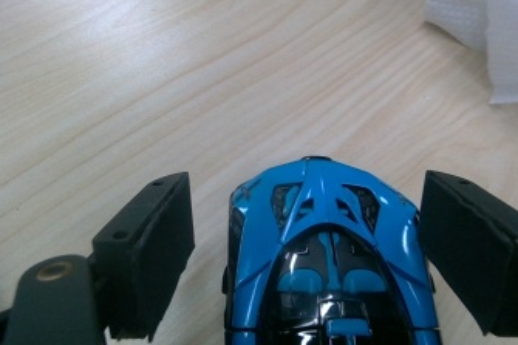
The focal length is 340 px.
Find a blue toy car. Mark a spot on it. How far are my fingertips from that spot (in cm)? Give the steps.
Where the fingertips would meet: at (304, 191), depth ≈ 11.2 cm
Blue toy car: at (327, 286), depth ≈ 8.7 cm
Ahead = object depth - fingertip depth = 8.7 - 11.2 = -2.5 cm
Right of the fingertips ≈ 0.4 cm
Down from the fingertips ≈ 2.4 cm
Total distance = √(ahead² + right² + down²) = √((-2.5)² + 0.4² + 2.4²) = 3.5 cm
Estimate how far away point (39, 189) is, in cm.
13.2
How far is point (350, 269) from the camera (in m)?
0.090
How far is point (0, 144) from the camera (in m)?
0.140
